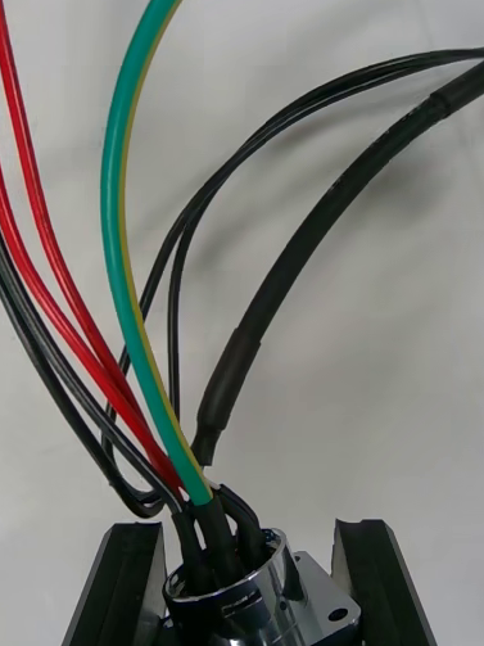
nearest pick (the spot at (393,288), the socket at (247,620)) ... The socket at (247,620)
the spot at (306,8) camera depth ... 12.7 cm
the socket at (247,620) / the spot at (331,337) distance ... 7.9 cm
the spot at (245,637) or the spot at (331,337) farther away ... The spot at (331,337)
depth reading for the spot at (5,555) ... 13.8 cm
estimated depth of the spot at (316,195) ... 13.6 cm
